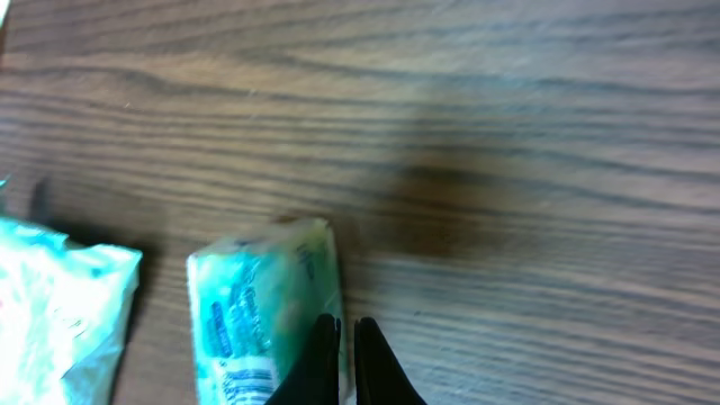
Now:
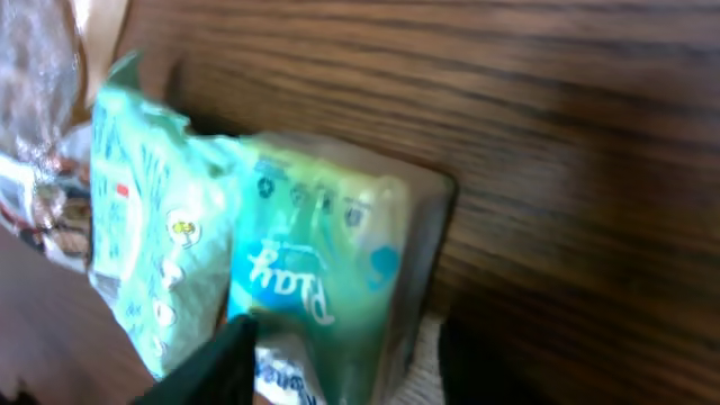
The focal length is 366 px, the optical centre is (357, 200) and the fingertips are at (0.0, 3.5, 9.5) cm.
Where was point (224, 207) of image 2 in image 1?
[107, 299]
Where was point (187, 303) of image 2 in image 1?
[79, 387]
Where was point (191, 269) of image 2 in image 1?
[81, 356]
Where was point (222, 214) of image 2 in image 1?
[105, 304]
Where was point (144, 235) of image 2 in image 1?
[26, 339]
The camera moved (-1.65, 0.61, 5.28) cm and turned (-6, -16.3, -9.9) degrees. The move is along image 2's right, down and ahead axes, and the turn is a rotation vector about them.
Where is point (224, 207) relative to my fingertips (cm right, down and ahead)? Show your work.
Same point in image 1: (107, 299)
Lens distortion: small, but the point shifts too little to triangulate reliably
Depth by eye ≈ 10.5 cm
Right of the camera = (x - centre x) · depth / focal length = (224 - 357) · 10.5 / 366 = -3.8 cm
Down from the camera = (y - centre y) · depth / focal length = (207 - 200) · 10.5 / 366 = 0.2 cm
Offset = (right, down, depth) - fingertips = (-3.8, 0.2, 10.5) - (0.0, 3.5, 9.5) = (-3.8, -3.3, 1.0) cm
Between the fingers? no
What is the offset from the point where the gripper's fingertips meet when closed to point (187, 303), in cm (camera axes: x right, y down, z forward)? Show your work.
Same point in image 1: (79, 387)
Lens distortion: small
With the camera's turn undone = (79, 387) rotated by (6, 16.3, 9.9) degrees = (205, 284)
Shift in y = 284 - 303 = -19 px
Pixels from centre = 284 - 200 = 84 px
Depth = (focal length · move down - pixels from centre · move ahead) / shift = (366 · 0.61 - 84 · 5.28) / (-19) = (223.26 - 443.52) / (-19) = -220.26 / (-19) = 11.6 cm
Right of the camera = (x - centre x) · depth / focal length = (187 - 357) · 11.6 / 366 = -5.4 cm
Down from the camera = (y - centre y) · depth / focal length = (303 - 200) · 11.6 / 366 = 3.3 cm
Offset = (right, down, depth) - fingertips = (-5.4, 3.3, 11.6) - (0.0, 3.5, 9.5) = (-5.4, -0.2, 2.1) cm
Between the fingers? no
